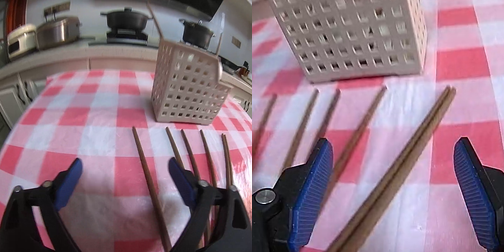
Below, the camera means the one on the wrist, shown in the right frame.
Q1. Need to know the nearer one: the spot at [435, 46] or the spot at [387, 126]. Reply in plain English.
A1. That would be the spot at [387, 126].

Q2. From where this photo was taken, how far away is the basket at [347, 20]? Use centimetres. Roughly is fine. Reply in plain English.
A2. 25 cm, roughly.

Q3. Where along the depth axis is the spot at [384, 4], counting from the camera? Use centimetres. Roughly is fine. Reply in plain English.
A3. Maybe 22 cm.

